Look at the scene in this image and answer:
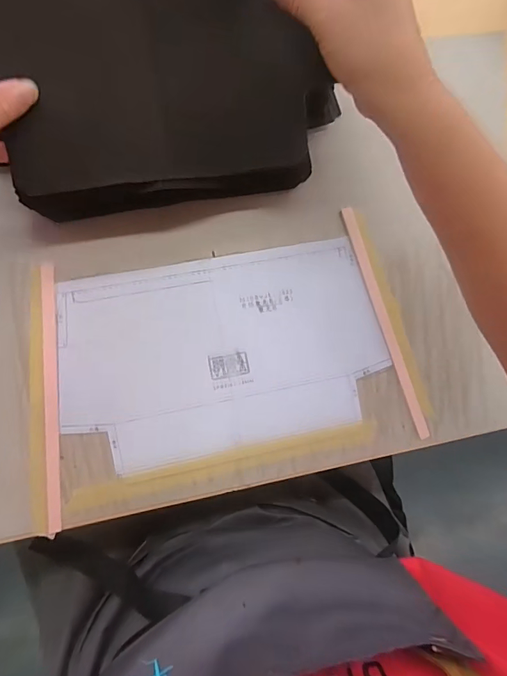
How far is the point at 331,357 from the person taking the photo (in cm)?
36.1

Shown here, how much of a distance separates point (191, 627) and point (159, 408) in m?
0.156

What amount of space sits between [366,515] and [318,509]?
0.058 meters

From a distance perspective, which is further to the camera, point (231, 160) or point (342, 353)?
point (342, 353)

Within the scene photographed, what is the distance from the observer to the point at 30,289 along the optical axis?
32.7 cm

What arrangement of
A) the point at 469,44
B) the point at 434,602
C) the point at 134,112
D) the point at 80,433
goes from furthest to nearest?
the point at 469,44 > the point at 80,433 > the point at 134,112 > the point at 434,602

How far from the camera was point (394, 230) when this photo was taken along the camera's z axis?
14.55 inches

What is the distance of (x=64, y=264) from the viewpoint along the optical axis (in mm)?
329

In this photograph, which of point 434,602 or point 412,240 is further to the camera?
point 412,240

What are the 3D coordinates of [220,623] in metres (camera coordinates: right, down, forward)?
(-0.021, 0.185, 0.263)

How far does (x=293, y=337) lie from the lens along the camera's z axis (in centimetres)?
35.8

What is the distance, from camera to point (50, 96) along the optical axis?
280 millimetres

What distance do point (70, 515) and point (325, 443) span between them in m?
0.222

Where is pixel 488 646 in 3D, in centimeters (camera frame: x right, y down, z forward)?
(12.7, 16.7, 21.9)

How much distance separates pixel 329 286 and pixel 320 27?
7.32 inches

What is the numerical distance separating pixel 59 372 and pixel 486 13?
0.490 metres

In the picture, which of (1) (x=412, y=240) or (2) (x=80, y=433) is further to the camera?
(1) (x=412, y=240)

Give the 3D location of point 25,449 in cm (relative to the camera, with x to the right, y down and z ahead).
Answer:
(-18.4, 9.0, 32.7)

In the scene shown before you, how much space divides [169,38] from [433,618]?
419 mm

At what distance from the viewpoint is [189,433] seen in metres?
0.344

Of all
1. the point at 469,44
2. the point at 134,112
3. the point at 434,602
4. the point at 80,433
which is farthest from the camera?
the point at 469,44

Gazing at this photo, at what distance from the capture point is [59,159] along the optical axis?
0.285 meters

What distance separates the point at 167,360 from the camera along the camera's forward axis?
13.54 inches
